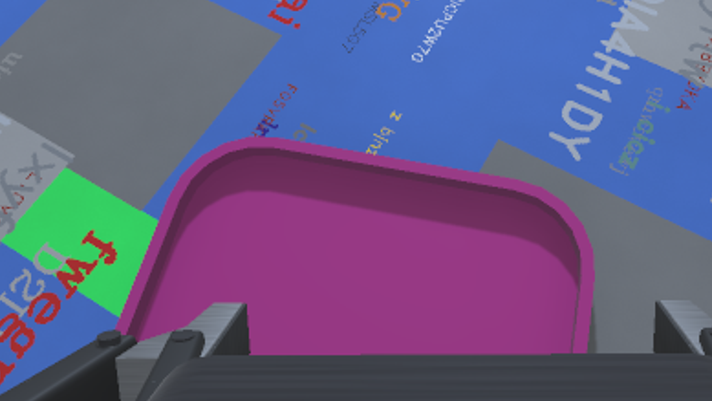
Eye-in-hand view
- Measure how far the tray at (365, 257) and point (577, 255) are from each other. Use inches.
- About 3.2 in.
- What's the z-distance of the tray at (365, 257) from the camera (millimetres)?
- About 267 mm.
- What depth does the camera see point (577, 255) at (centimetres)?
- About 25.4 cm.
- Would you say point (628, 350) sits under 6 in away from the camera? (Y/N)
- N.
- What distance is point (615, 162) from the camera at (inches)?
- About 10.7 in.
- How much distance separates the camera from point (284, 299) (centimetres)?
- About 26.5 cm.
